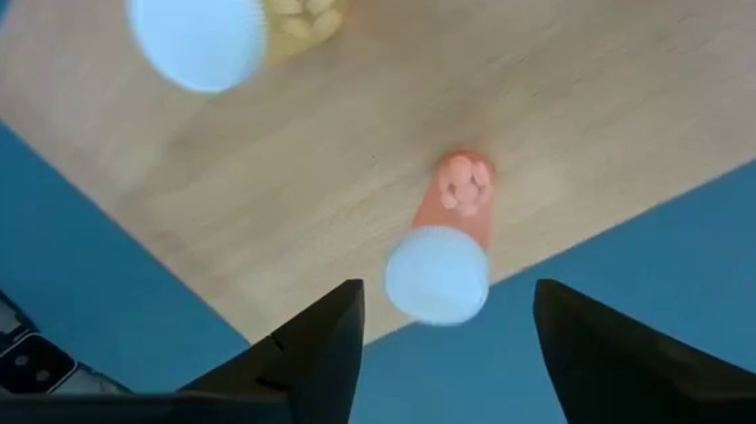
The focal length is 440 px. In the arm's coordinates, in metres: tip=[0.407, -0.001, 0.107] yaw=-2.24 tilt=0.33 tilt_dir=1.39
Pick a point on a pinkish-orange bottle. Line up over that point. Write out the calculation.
Pinkish-orange bottle: at (446, 245)
Going straight down, the gripper lands at: (462, 301)
Error right in the image ~ -0.005 m
Error up in the image ~ 0.014 m
Image right, in the arm's axes = (cos(yaw), sin(yaw)) = (cos(-2.24), sin(-2.24)) = (-0.620, -0.784)
Image up, in the arm's axes = (-sin(yaw), cos(yaw)) = (0.784, -0.620)
Move = error right * image right + error up * image up = -0.005 * (-0.620, -0.784) + 0.014 * (0.784, -0.620) = (0.014, -0.005) m
Target = tip + move = (0.407, -0.001) + (0.014, -0.005) = (0.421, -0.006) m
Distance to move = sqrt(0.014**2 + (-0.005)**2) = 0.015 m
Lined up already (within 0.02 m)? 0.015 < 0.02, so yes
